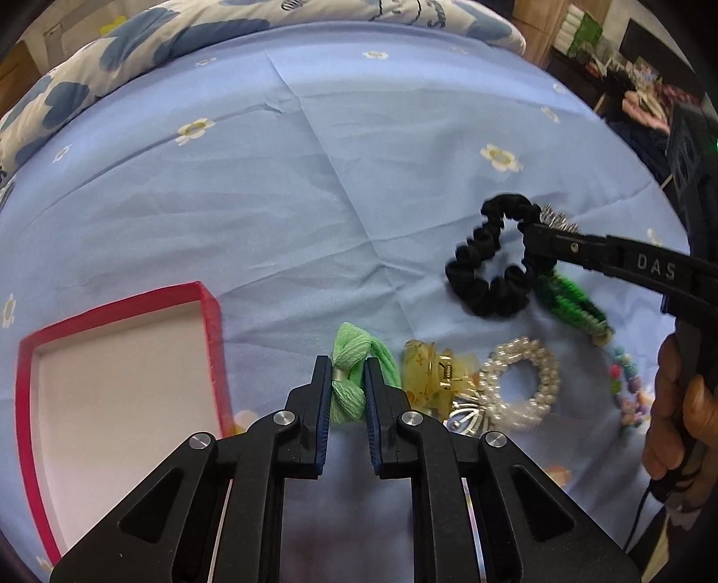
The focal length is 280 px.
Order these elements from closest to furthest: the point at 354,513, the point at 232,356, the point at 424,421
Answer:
the point at 424,421, the point at 354,513, the point at 232,356

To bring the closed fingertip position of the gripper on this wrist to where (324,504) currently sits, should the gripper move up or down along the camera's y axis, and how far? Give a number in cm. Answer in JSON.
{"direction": "down", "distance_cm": 7.1}

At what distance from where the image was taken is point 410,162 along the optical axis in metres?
0.21

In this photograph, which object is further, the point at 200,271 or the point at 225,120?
the point at 225,120

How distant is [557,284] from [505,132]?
0.23 meters

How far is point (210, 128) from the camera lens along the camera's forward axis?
230 millimetres

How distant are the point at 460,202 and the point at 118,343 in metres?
0.27

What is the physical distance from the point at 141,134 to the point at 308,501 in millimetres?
409

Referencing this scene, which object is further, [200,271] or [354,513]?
[200,271]

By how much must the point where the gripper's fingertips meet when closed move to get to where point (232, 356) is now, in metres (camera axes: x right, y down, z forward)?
(-0.063, -0.001, 0.013)

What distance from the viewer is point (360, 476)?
0.390 ft

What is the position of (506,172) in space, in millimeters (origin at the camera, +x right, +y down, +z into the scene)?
(162, -124, 227)

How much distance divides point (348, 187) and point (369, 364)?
5.45 inches

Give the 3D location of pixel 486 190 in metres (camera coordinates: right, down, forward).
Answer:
(0.124, -0.093, 0.211)

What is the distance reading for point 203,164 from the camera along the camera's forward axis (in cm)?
20.5

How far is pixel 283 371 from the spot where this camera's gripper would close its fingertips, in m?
0.04

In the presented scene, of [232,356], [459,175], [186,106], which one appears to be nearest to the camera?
[232,356]

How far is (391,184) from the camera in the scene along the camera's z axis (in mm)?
201

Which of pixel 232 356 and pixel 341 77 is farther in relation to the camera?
pixel 341 77

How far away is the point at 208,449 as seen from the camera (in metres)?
0.06

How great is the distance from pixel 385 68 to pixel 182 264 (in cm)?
39.6

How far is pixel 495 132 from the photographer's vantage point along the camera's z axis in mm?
260

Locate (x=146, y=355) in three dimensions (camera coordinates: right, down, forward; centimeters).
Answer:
(-12.3, 3.7, 13.6)

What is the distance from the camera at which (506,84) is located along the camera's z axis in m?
0.36

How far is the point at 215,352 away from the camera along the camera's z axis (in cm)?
12.8

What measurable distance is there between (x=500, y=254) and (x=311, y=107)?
0.783 feet

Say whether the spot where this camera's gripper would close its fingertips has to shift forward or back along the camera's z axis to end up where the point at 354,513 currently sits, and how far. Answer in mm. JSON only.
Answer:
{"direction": "back", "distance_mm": 21}
